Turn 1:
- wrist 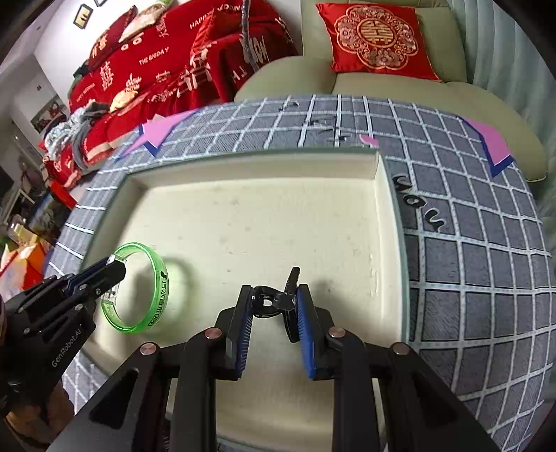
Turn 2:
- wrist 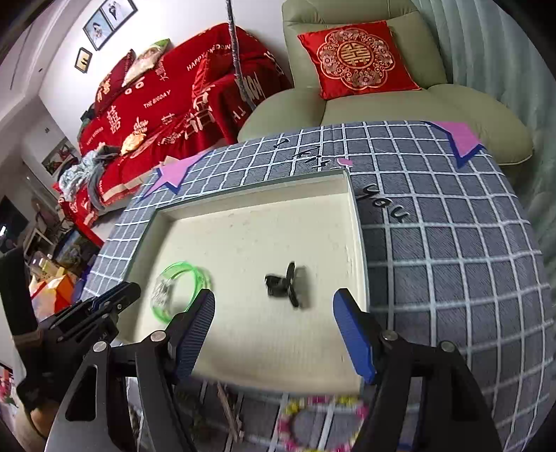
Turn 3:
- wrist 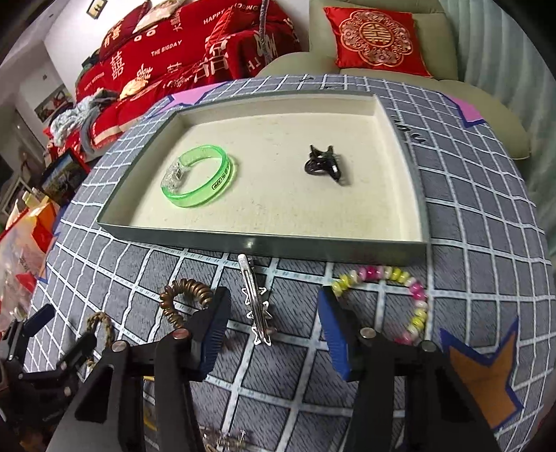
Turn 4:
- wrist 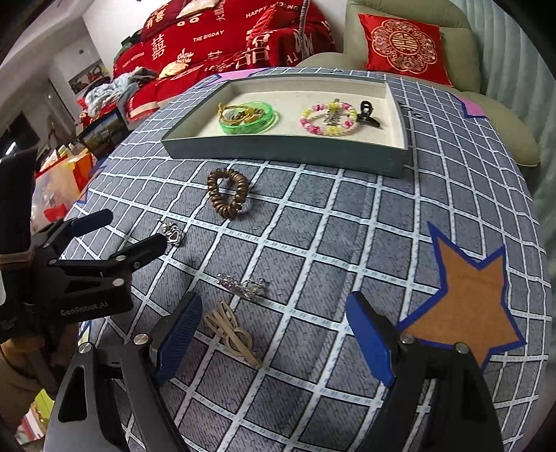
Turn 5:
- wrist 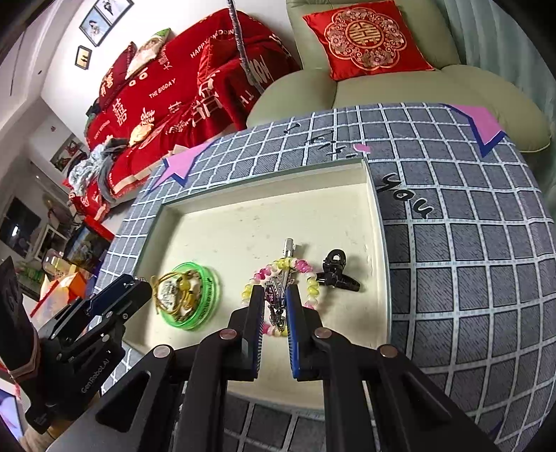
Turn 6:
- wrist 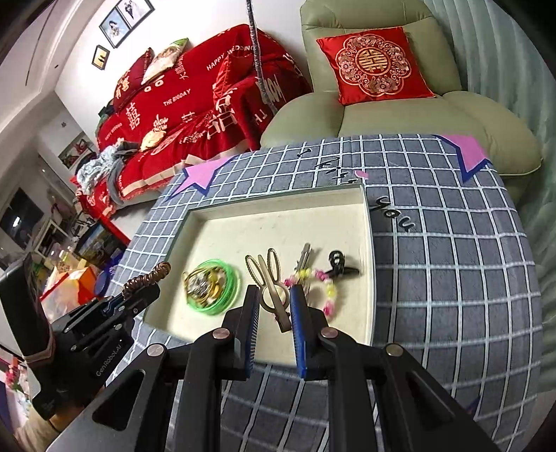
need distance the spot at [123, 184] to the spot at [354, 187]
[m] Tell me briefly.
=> About 1.768 metres, straight-line.
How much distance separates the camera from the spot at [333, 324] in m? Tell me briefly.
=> 0.198 metres.
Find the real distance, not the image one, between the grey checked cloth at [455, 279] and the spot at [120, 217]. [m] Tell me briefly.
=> Best guess: 2.564 metres.
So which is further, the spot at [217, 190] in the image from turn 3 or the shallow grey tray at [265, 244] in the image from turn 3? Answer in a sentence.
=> It's the spot at [217, 190] in the image from turn 3.
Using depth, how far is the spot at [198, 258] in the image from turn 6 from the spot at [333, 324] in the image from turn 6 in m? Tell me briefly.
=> 0.229 metres or so.
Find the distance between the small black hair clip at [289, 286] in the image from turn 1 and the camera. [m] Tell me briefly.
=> Roughly 0.123 metres.
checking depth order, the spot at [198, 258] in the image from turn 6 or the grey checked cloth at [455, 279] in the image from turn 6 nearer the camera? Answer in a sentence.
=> The grey checked cloth at [455, 279] in the image from turn 6 is closest.
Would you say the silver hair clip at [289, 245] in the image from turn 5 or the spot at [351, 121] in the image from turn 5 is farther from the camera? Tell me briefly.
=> Farther: the spot at [351, 121] in the image from turn 5
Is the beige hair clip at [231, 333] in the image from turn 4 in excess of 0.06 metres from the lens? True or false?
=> True.
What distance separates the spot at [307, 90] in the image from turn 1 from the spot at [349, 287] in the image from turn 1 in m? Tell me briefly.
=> Best guess: 0.510 metres.
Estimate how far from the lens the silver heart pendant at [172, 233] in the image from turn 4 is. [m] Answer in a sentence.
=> I'd estimate 0.192 metres.
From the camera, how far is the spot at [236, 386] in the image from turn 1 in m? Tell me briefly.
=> About 0.114 metres from the camera.
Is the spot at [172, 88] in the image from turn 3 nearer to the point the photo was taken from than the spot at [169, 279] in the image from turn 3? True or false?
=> False.
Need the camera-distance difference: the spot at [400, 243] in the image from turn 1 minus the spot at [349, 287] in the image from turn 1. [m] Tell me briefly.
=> Around -0.021 metres, I think.
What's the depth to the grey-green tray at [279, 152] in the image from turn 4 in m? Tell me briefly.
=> Looks like 0.211 metres.
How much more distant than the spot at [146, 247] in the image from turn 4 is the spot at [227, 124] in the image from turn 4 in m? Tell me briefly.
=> 0.125 metres more distance.
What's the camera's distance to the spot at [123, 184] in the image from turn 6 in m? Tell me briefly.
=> Depth: 1.394 metres.
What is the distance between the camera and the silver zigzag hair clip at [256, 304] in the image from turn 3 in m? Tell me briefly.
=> Roughly 0.135 metres from the viewpoint.
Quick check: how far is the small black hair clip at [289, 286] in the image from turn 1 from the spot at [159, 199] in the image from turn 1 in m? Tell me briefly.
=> Straight line: 0.191 metres.
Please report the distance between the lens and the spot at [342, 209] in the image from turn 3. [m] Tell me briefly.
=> Depth: 0.168 metres.
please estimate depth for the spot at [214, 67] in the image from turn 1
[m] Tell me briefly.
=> Looks like 0.569 metres.
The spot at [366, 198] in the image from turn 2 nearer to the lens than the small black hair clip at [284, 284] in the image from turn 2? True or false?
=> False.
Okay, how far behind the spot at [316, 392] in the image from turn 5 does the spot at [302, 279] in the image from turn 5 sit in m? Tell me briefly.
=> Roughly 0.053 metres farther from the camera.
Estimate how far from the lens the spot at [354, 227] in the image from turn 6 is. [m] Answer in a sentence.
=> The camera is 0.261 metres from the spot at [354, 227] in the image from turn 6.
